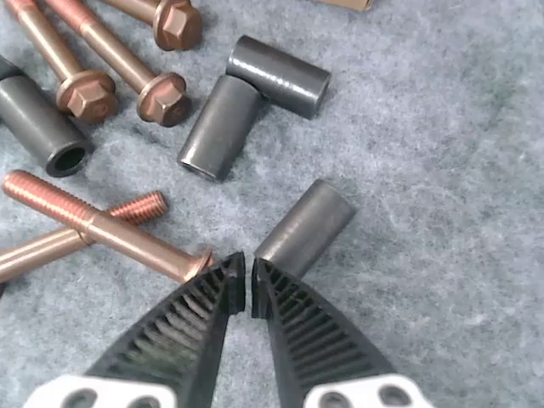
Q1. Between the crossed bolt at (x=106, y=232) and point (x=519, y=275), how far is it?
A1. 13.9 cm

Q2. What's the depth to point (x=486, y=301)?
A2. 13.1 cm

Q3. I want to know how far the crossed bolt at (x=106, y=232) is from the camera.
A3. 12.8 cm

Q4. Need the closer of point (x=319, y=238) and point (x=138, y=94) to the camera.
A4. Point (x=319, y=238)

